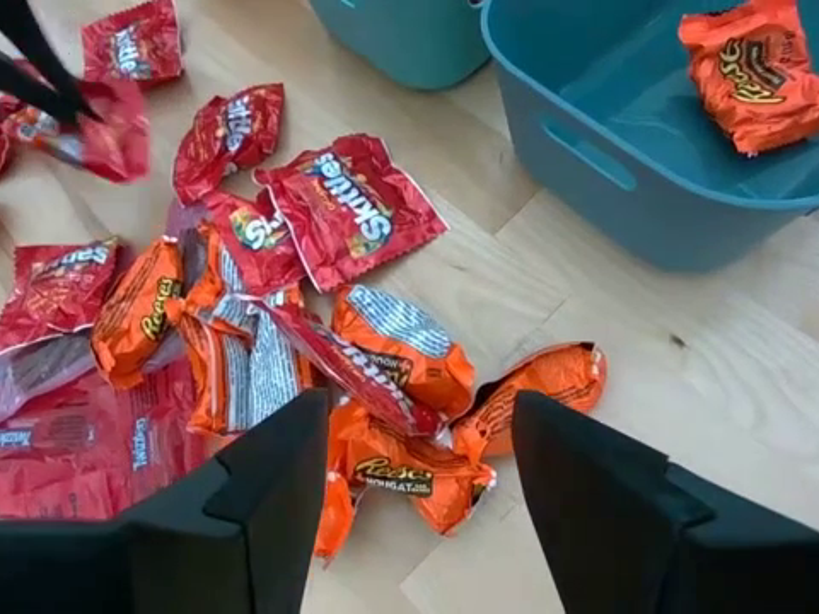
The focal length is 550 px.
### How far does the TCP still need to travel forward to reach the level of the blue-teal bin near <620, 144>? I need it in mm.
Around 94 mm forward.

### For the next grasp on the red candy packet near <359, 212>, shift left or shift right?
Left, judging by the image.

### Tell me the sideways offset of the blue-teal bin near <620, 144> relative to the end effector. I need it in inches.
2.8 in right.

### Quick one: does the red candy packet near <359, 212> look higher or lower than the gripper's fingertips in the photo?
The red candy packet near <359, 212> is higher in the photo.

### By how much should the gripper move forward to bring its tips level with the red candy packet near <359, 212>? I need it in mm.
172 mm or so.

